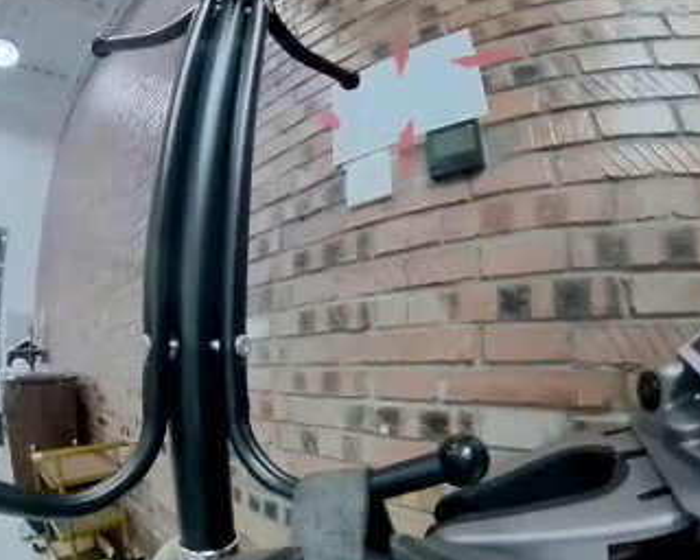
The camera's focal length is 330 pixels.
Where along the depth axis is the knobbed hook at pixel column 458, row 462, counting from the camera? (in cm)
10.4 cm.
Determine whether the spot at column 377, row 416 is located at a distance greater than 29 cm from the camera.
Yes.
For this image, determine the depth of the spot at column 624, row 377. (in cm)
32.4 cm.
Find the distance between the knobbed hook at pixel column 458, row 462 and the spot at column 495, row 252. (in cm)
39.8 cm.
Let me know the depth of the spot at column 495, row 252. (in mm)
452 mm.
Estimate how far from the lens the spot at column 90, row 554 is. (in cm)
94.0 cm.
